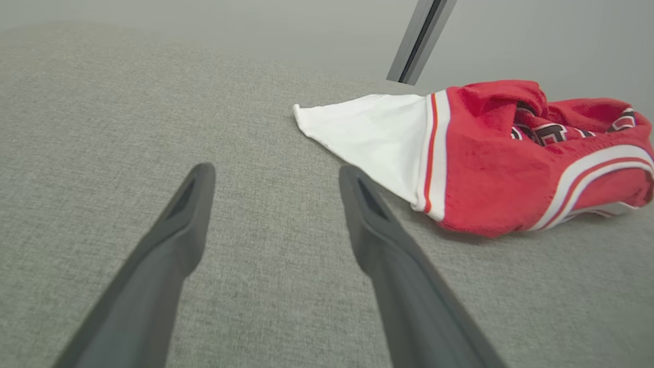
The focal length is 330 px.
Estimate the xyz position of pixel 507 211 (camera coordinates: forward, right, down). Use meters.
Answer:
(0.229, 0.115, 0.017)

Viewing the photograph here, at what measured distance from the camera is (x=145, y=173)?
0.642ft

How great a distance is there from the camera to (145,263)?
0.224 ft

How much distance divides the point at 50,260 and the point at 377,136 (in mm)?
232

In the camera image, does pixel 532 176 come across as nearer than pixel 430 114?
Yes

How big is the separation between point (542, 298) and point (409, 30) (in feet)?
1.989

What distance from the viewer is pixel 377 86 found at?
39.4cm

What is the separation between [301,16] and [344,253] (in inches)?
23.24

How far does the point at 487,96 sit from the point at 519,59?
54.9 centimetres

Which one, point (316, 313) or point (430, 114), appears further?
point (430, 114)

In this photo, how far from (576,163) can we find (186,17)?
68.4cm

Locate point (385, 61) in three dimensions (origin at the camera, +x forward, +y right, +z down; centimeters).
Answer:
(71.5, 12.6, -26.6)

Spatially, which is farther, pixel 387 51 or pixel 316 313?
pixel 387 51

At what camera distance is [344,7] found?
0.637 m

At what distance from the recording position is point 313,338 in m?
0.158

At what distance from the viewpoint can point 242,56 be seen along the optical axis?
0.375m

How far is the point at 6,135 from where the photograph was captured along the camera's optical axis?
0.188m

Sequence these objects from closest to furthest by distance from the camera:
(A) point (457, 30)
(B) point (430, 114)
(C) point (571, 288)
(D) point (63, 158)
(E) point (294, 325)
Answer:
(E) point (294, 325), (D) point (63, 158), (C) point (571, 288), (B) point (430, 114), (A) point (457, 30)

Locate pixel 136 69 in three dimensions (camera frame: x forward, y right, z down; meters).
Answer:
(0.290, -0.182, -0.109)

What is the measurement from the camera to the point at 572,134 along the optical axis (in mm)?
287

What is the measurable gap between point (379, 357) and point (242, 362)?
0.062 m

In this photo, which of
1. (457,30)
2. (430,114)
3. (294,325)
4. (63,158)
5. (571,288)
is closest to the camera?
(294,325)

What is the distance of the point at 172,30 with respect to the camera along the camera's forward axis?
2.115ft
